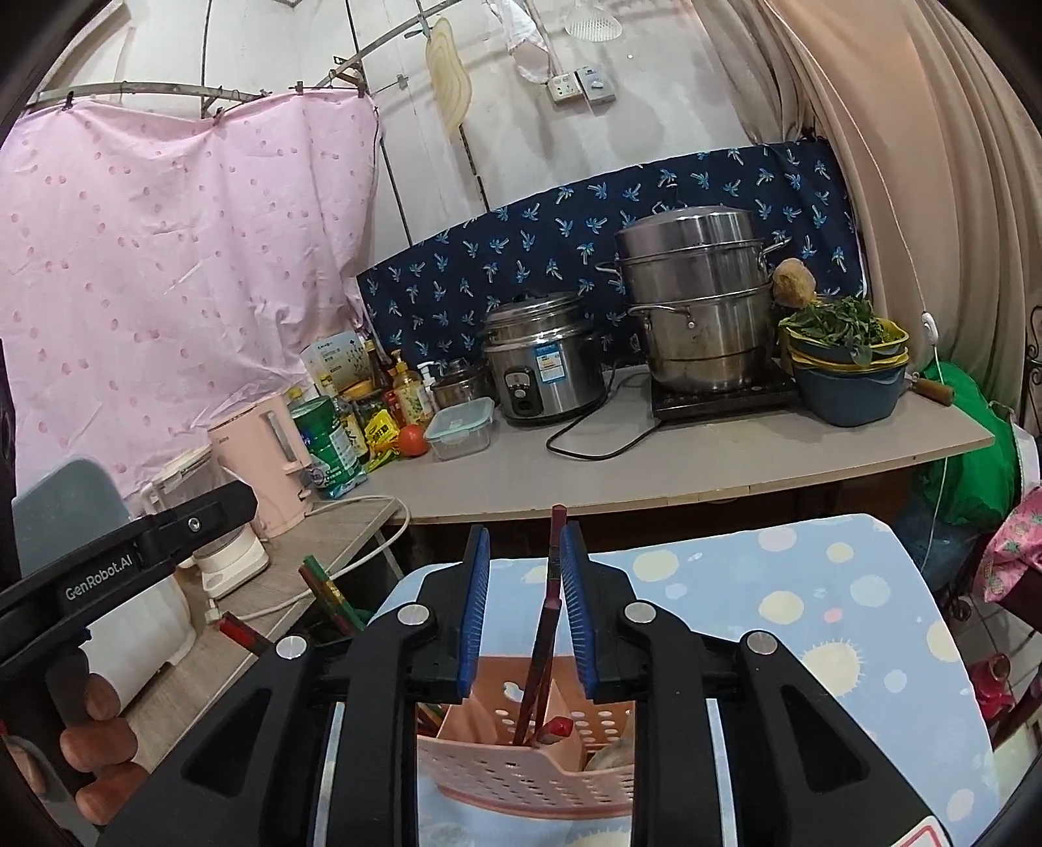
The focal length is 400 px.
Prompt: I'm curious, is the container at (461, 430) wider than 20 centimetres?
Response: No

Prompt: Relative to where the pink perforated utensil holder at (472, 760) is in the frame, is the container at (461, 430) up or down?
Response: Up

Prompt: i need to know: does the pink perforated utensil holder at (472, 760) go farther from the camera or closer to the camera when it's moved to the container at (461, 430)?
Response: Farther

